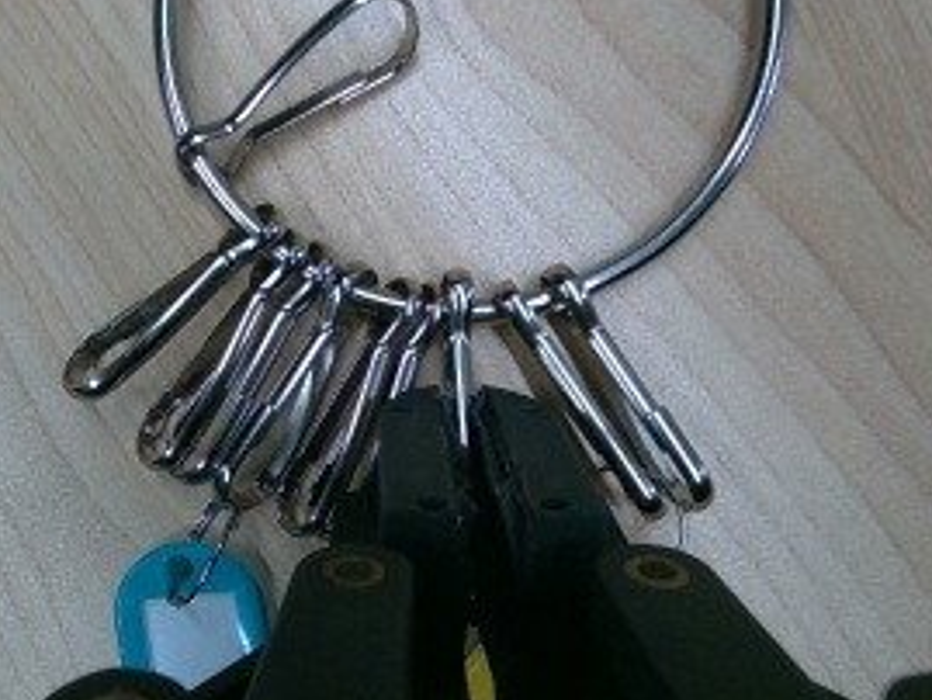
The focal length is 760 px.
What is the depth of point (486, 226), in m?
0.110
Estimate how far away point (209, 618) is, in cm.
11.0
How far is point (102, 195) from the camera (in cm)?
10.9
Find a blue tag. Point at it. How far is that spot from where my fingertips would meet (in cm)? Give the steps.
Where the fingertips would meet: at (453, 445), depth ≈ 11.2 cm
Blue tag: at (181, 639), depth ≈ 11.0 cm
Forward = object depth - fingertip depth = 11.0 - 11.2 = -0.2 cm
Right of the fingertips ≈ -4.0 cm
Down from the fingertips ≈ 2.8 cm
Straight-line distance = √(forward² + right² + down²) = √((-0.2)² + (-4.0)² + 2.8²) = 4.9 cm
